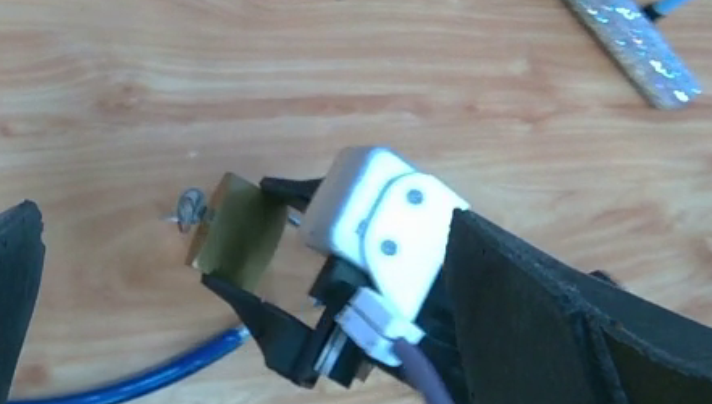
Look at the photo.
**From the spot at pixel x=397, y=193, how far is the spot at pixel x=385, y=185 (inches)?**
around 0.2 in

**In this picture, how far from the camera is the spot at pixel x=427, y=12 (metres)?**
around 0.553 m

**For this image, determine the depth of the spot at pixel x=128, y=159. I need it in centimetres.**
around 41.8 cm

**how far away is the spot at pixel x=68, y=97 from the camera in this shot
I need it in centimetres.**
around 40.1 cm

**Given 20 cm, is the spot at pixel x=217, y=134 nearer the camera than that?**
no

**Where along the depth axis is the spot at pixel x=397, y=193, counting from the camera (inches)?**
around 9.6 in

